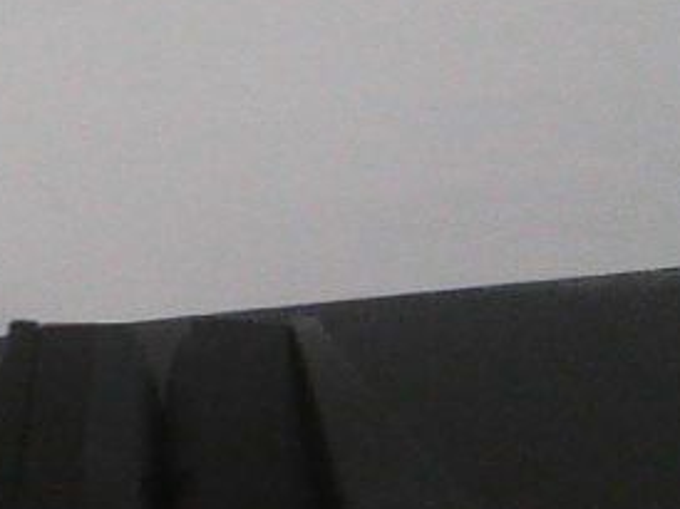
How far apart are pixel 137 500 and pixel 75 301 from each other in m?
0.840

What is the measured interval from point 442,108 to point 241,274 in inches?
7.48

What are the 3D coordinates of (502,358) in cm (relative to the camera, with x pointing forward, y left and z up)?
(81.0, -10.0, -6.3)

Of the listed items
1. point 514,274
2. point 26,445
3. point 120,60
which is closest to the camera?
point 26,445

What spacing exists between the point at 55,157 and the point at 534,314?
0.348 meters

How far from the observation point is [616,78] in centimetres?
87.3

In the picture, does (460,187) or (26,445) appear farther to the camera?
(460,187)

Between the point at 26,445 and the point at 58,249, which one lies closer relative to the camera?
the point at 26,445

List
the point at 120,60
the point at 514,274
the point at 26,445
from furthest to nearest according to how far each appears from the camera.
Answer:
the point at 514,274 → the point at 120,60 → the point at 26,445

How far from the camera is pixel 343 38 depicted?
851mm

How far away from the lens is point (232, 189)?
34.97 inches

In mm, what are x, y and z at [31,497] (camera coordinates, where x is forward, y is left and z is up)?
(94, 23, -18)

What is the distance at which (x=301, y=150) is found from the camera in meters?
0.880

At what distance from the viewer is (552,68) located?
2.848ft

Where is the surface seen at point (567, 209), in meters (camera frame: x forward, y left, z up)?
(0.907, -0.159, 0.034)

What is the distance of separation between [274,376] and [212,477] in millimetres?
15

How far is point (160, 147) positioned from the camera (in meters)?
0.873

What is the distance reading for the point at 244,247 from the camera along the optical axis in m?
0.905

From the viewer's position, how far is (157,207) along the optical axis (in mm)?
890

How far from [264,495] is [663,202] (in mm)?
846

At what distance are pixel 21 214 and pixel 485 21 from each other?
36.0 cm

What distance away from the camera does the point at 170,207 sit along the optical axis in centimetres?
89.1
